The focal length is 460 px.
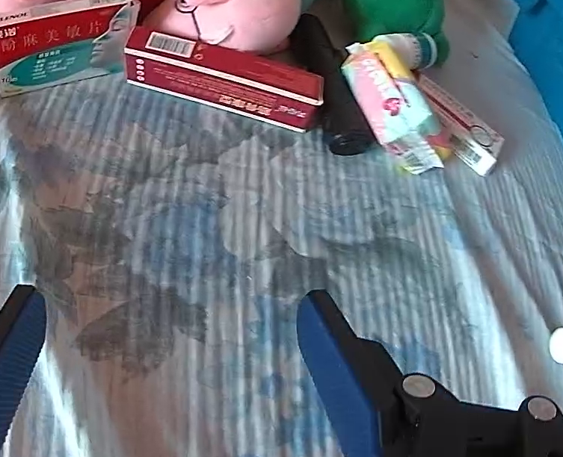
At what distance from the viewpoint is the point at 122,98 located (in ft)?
1.027

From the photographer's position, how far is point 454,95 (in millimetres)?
442

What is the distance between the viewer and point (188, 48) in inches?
11.71

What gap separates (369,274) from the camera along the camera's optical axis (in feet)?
0.974

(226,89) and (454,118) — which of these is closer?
(226,89)

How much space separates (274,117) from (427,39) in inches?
6.74

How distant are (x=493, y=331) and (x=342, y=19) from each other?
329 millimetres

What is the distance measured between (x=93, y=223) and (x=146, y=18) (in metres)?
0.169

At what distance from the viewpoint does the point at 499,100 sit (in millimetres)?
468

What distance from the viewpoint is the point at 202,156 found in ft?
1.005

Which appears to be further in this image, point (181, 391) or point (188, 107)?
point (188, 107)

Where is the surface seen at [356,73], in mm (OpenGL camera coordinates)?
(60, 113, -330)

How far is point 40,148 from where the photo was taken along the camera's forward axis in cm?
27.0

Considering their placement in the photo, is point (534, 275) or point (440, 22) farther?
point (440, 22)

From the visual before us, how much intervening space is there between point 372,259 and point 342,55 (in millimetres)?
175

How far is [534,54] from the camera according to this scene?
50.2 centimetres

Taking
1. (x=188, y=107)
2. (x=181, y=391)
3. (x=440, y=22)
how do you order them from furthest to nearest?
(x=440, y=22), (x=188, y=107), (x=181, y=391)

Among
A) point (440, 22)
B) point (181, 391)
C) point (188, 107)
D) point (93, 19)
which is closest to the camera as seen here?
point (181, 391)

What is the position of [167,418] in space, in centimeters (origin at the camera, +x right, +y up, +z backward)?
(-5.2, -9.8, -21.5)

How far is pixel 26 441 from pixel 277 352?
0.461 feet

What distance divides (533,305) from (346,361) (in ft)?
0.984

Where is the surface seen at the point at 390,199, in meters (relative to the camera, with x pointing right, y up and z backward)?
(0.082, 0.020, -0.336)

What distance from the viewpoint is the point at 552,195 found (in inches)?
16.05
